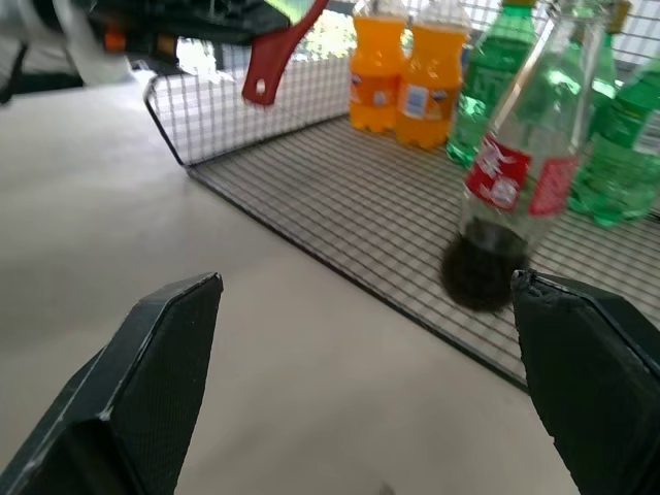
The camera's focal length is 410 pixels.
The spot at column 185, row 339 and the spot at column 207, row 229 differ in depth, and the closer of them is the spot at column 185, row 339.
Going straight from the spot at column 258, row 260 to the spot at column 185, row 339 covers 8.1 in.
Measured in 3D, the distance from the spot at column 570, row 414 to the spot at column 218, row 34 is 10.0 in.
